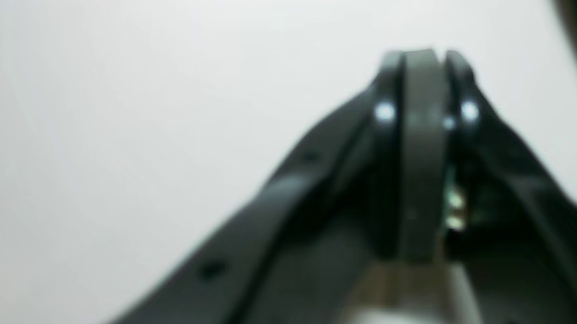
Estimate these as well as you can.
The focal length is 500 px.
Query: What is the distance between the camera and pixel (136, 144)?
A) 3.6 cm B) 7.1 cm C) 13.9 cm D) 1.9 cm
Result: C)
Query: Please estimate how far pixel (9, 120) lies from pixel (420, 118).
A) 10.0 cm B) 18.9 cm C) 35.7 cm
Result: A)
Query: In terms of distance to the camera, which is greater: pixel (285, 42) or pixel (420, 118)?
A) pixel (285, 42) B) pixel (420, 118)
Result: A)
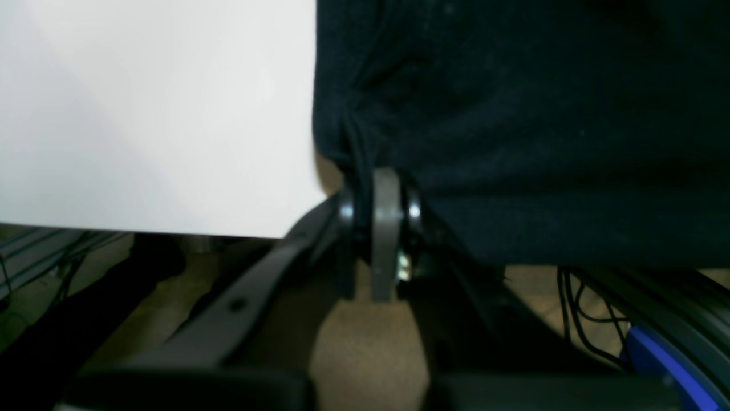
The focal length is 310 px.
Query: What is the distance between the camera and pixel (591, 35)?
A) 38.1 cm B) 65.3 cm C) 13.0 cm D) 22.3 cm
Result: C)
Query: Please estimate how far pixel (82, 187) lies from pixel (352, 55).
A) 8.2 cm B) 39.0 cm C) 13.8 cm D) 23.2 cm
Result: C)
Query: In terms of distance to the camera, which is greater: pixel (82, 187) or pixel (721, 302)?
A) pixel (721, 302) B) pixel (82, 187)
Result: A)
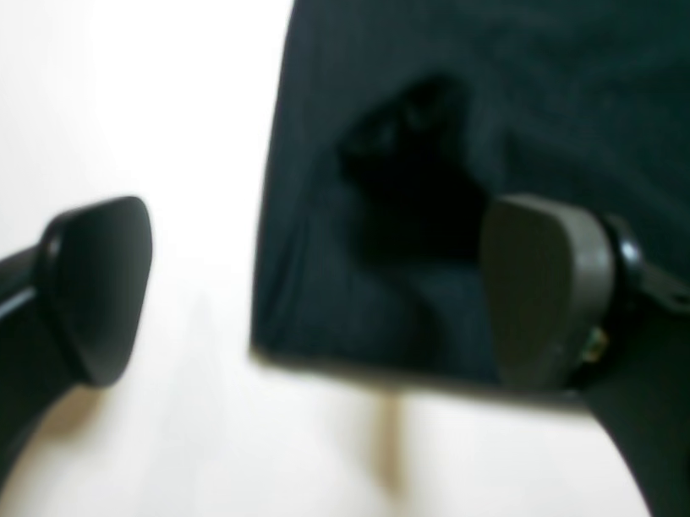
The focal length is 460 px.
Query: What is the distance between the camera and pixel (262, 421)?
A) 1.7 cm B) 3.5 cm C) 14.4 cm D) 7.1 cm
Result: C)
Query: Please estimate how far pixel (128, 68) lies from pixel (351, 315).
A) 36.9 cm B) 6.1 cm C) 11.1 cm D) 20.2 cm
Result: C)
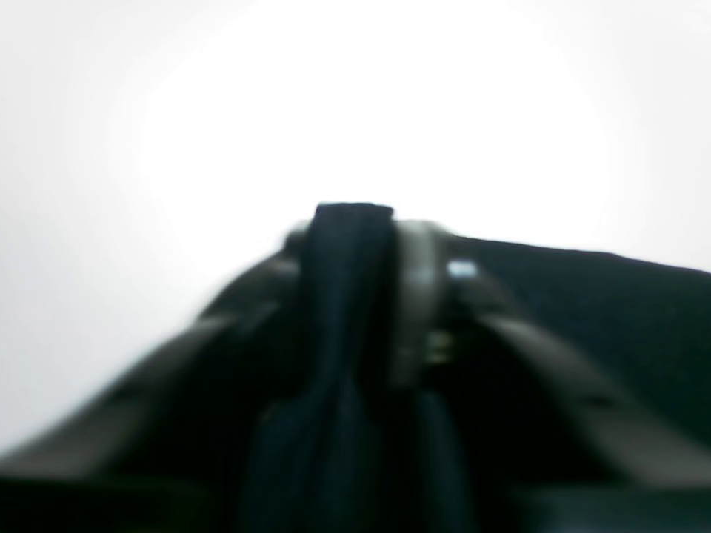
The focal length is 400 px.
Query: What is the distance between the camera and pixel (661, 139)?
A) 9.3 cm B) 23.6 cm C) 37.6 cm D) 14.9 cm
Result: D)
Query: Please estimate how far pixel (509, 98) lies from pixel (628, 129).
A) 4.8 cm B) 30.5 cm C) 8.9 cm D) 16.5 cm
Result: A)
